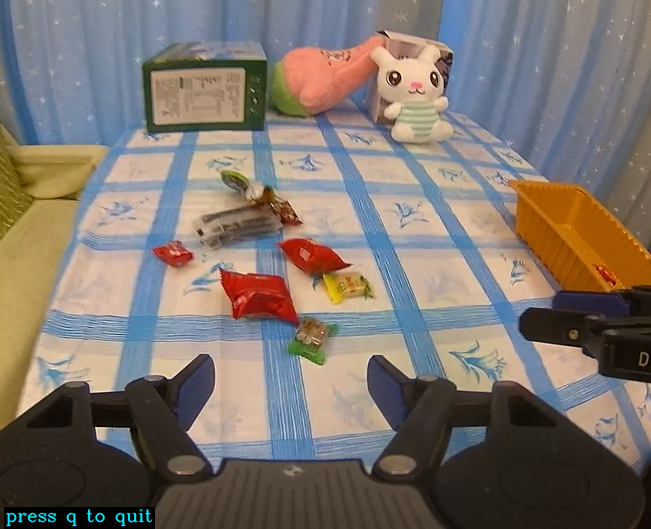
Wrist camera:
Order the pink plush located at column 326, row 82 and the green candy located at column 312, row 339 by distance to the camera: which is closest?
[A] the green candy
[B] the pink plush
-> [A]
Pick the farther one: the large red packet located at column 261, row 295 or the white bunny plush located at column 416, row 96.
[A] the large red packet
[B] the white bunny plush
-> [B]
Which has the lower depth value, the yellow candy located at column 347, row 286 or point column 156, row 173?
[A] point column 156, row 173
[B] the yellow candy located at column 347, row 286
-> [B]
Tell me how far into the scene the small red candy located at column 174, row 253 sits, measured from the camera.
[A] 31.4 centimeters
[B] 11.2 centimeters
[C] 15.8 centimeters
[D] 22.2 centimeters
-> [A]
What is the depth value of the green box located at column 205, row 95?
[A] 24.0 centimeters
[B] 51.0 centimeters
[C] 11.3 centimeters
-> [B]
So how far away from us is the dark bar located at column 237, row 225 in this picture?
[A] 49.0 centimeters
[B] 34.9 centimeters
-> [B]
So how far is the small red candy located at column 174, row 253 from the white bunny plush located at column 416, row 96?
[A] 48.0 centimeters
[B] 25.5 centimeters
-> [A]
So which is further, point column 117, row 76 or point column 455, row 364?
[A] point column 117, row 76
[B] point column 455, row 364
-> [A]
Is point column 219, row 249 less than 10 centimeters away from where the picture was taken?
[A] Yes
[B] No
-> [B]
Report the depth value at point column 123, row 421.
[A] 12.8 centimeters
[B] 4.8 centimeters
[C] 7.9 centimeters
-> [C]
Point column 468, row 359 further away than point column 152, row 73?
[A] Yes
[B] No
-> [B]
